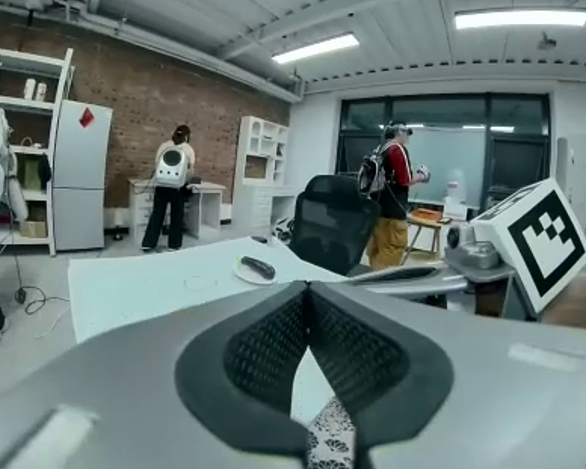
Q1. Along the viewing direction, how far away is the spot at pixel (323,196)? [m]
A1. around 1.276 meters

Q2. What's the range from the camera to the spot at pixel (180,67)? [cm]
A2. around 250.1 centimeters

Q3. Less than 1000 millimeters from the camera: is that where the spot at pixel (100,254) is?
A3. no

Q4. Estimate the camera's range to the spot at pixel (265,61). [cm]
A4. around 298.3 centimeters

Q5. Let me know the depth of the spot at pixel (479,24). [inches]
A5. around 39.0 inches

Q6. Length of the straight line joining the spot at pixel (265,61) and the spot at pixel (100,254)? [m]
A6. around 3.545 meters

